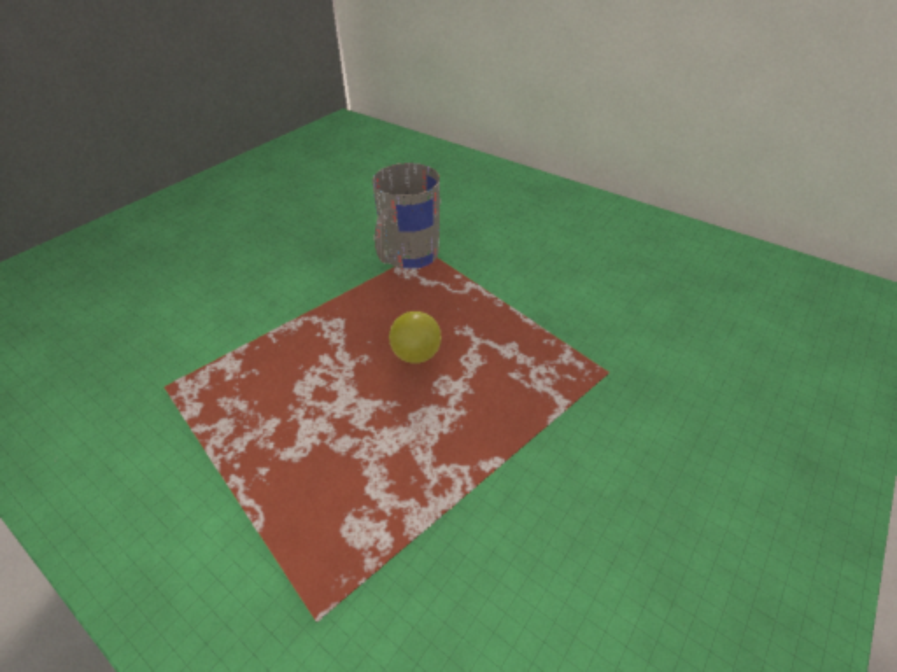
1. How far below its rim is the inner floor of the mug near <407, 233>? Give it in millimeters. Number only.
110
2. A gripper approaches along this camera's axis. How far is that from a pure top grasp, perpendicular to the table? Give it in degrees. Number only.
45
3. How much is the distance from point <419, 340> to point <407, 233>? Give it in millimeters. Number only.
180
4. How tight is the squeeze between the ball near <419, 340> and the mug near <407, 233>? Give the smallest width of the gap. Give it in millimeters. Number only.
106
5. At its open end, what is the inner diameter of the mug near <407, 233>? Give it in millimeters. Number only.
82
